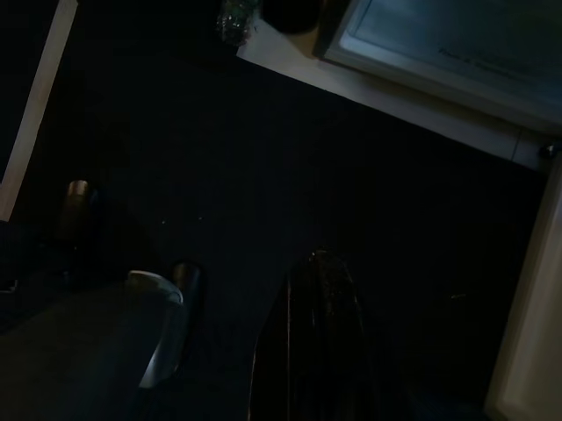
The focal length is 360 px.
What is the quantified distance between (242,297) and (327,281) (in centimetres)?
54.6

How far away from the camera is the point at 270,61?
59.1 centimetres

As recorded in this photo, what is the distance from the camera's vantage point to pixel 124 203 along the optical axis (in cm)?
59.1

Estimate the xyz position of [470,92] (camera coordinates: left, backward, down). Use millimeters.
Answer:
(-308, -558, -185)

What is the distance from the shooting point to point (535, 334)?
19.53 inches

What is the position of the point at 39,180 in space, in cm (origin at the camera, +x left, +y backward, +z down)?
(39.9, -58.1, -4.5)

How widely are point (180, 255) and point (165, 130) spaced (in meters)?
0.216

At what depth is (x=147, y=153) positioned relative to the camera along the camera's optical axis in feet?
1.950

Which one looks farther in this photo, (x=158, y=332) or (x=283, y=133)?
(x=283, y=133)

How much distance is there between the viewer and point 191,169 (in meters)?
0.598

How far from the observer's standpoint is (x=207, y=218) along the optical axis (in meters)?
0.600

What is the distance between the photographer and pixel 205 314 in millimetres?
601

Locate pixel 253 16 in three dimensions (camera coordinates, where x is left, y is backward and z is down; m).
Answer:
(0.043, -0.580, -0.319)

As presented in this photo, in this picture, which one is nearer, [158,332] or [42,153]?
[158,332]

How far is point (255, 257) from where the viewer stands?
60.5 centimetres

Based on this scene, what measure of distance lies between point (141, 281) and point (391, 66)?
48.7 cm

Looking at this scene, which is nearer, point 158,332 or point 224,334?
point 158,332

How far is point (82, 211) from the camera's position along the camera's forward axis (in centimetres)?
58.0

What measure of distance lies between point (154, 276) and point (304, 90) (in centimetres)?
40.9

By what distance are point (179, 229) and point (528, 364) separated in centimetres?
57.0

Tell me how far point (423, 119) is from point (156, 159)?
1.516 ft
